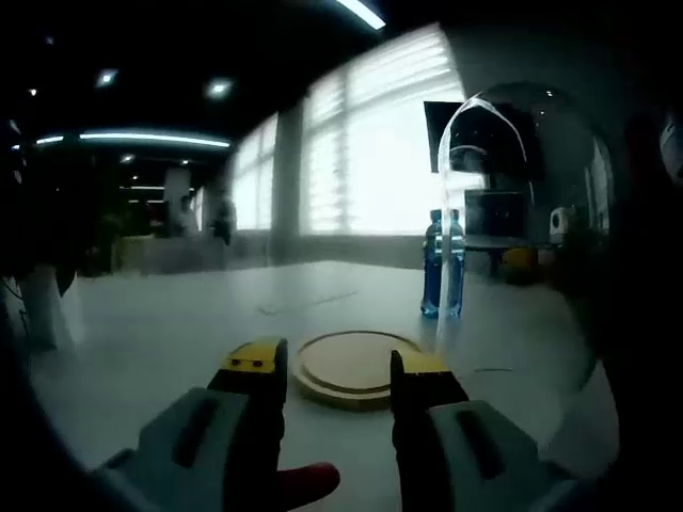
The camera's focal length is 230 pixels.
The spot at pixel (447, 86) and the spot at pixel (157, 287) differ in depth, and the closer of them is the spot at pixel (157, 287).
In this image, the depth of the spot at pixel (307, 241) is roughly 2301 millimetres.
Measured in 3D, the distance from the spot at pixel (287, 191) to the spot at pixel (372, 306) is 2293 millimetres.
